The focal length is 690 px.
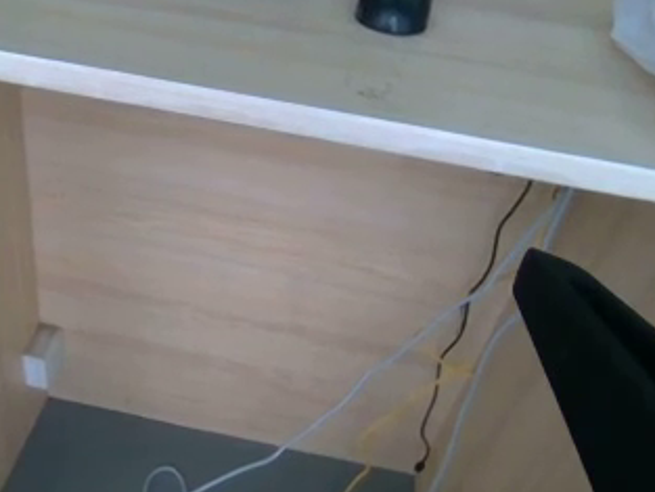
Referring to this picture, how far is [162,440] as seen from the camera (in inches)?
47.41

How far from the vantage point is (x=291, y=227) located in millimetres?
971

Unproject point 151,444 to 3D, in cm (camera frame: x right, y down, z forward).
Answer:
(-31.1, 36.1, 119.2)

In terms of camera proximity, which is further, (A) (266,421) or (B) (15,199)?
(A) (266,421)

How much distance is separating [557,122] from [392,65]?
10.1 centimetres

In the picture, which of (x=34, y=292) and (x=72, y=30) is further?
(x=34, y=292)

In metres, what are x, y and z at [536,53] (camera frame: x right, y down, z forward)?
(0.138, -0.127, 0.504)

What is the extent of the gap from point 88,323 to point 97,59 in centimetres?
79.9

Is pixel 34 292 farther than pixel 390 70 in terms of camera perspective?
Yes

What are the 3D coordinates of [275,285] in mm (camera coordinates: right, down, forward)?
(-76, 63, 1034)

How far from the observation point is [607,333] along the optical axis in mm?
117

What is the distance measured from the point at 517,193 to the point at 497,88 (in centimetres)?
50.4

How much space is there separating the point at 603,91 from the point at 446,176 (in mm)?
448

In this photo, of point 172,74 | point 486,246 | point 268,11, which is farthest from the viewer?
point 486,246

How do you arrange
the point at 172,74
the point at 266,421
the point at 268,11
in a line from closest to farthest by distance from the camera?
the point at 172,74, the point at 268,11, the point at 266,421

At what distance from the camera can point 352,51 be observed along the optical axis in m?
0.453

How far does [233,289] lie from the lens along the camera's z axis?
1.041 m

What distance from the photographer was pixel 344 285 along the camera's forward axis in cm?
102.9

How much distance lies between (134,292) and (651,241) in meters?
0.692

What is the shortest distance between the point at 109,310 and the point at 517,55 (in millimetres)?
784

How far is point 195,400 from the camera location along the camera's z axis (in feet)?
3.943

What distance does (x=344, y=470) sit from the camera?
4.083ft

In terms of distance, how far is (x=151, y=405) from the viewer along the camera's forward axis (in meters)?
1.212
